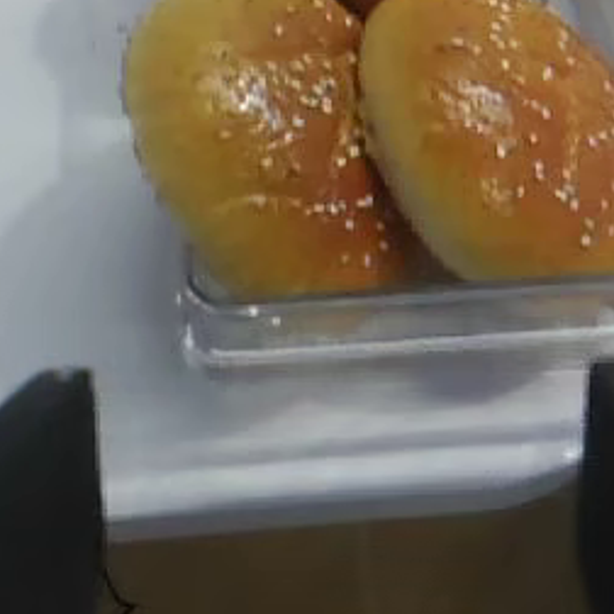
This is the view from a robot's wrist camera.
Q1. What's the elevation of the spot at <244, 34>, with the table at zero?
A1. 0.072 m

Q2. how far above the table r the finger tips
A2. 0.163 m

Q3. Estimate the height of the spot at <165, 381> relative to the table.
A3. 0.000 m

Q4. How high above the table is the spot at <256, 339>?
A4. 0.047 m

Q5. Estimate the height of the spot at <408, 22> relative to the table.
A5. 0.064 m

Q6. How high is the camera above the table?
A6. 0.280 m

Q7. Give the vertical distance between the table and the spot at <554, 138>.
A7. 0.056 m

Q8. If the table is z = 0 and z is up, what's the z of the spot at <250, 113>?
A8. 0.069 m

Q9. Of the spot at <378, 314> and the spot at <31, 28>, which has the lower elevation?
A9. the spot at <31, 28>

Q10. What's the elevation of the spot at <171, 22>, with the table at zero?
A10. 0.072 m

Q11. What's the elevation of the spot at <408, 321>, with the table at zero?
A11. 0.048 m

